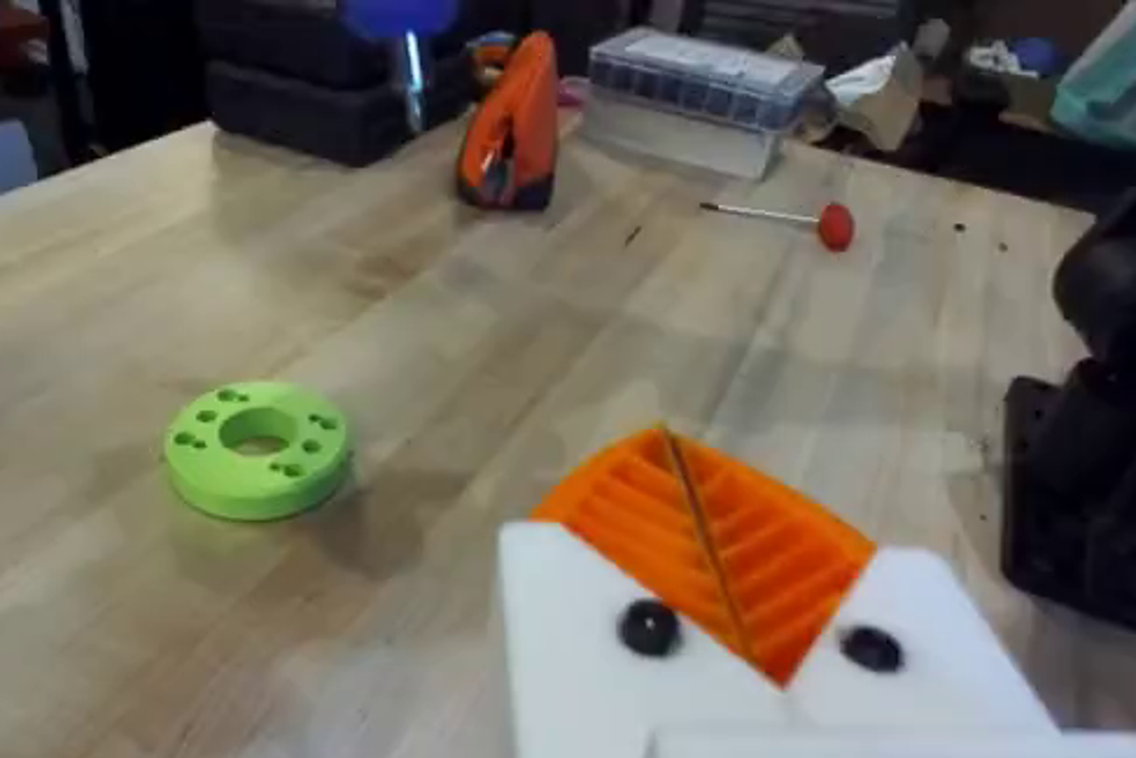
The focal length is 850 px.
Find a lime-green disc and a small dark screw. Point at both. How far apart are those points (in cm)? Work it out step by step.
Lime-green disc: at (257, 439), depth ≈ 43.6 cm
Small dark screw: at (649, 621), depth ≈ 11.0 cm
Gap in the image plane ≈ 13.0 cm
Depth gap = 43.6 − 11.0 = 32.6 cm
Total distance = √(gap in the image plane² + depth gap²) = √(13.0² + 32.6²) = 35.1 cm
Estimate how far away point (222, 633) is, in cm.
34.3
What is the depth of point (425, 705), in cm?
32.5
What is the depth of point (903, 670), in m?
0.10
